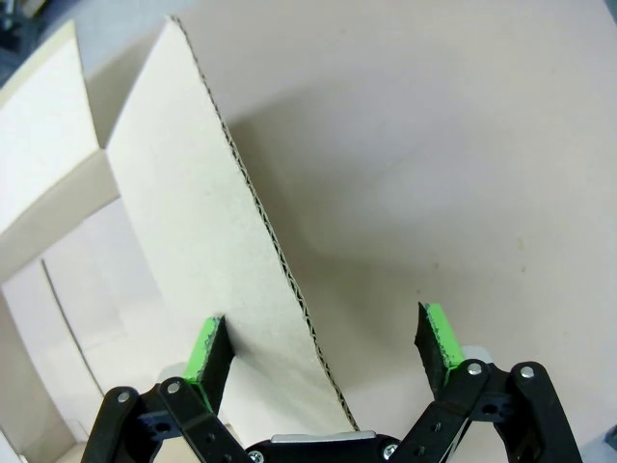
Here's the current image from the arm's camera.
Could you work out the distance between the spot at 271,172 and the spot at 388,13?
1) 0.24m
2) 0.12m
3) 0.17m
3
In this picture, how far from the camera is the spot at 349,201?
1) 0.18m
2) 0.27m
2
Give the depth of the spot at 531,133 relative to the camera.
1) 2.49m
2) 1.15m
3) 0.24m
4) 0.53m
3
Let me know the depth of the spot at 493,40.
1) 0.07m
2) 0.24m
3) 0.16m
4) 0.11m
2
